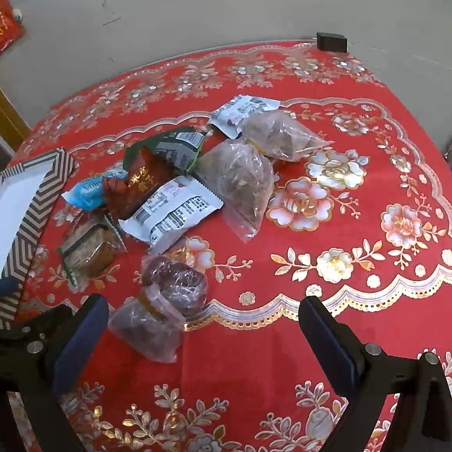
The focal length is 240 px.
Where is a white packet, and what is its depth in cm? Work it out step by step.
Position in the image: (183, 201)
Edges: (137, 238), (204, 186)
Size in pixels = √((204 − 137)² + (238 − 186)²) = 85 px
Actual size ≈ 7.7 cm
Depth = focal length × actual size / size in pixels = 240 × 7.7 / 85 = 21.7 cm
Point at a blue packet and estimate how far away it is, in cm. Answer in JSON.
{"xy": [87, 194], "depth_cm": 21.6}
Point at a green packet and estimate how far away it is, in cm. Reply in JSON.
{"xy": [178, 145], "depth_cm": 22.5}
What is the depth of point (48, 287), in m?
0.22
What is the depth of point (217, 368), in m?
0.15
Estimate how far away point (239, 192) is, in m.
0.19
